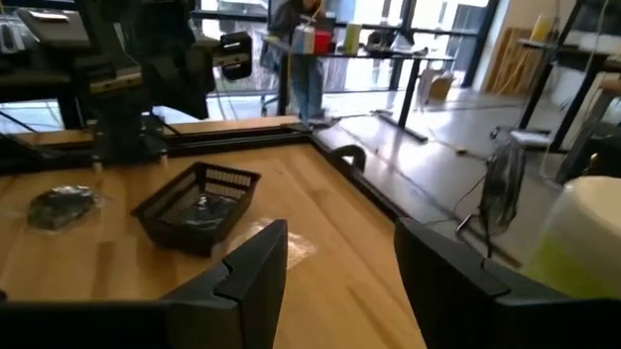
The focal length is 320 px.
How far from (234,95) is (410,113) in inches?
79.33

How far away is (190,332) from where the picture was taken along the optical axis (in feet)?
0.133

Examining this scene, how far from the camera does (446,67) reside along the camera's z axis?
14.350 feet

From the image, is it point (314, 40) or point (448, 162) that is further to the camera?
point (448, 162)

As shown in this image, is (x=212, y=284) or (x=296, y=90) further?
(x=296, y=90)

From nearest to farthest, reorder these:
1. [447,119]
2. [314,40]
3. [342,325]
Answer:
1. [342,325]
2. [314,40]
3. [447,119]

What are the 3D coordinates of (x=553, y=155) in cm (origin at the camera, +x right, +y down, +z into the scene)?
(220.3, -17.6, 286.3)

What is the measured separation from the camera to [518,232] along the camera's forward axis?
1907 millimetres

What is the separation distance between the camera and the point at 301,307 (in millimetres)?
356

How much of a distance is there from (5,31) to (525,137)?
3.649m

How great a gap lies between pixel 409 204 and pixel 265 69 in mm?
1890

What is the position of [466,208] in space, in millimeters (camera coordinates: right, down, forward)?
(1031, 226, 2101)

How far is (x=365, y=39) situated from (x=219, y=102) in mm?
1467

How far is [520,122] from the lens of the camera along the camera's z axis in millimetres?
3262

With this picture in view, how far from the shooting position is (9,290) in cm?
34.0

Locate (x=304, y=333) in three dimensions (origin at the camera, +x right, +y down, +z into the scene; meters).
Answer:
(-0.007, 0.163, 0.329)

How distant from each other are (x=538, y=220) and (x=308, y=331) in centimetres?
226.1

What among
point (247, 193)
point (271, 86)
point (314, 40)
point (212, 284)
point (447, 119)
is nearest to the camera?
point (212, 284)

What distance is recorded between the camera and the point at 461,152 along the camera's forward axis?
291.9cm

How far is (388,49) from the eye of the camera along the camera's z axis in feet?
8.563

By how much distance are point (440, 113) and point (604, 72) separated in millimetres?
1627

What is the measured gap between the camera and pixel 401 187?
2.266 m

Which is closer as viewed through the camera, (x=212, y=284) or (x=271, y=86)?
(x=212, y=284)
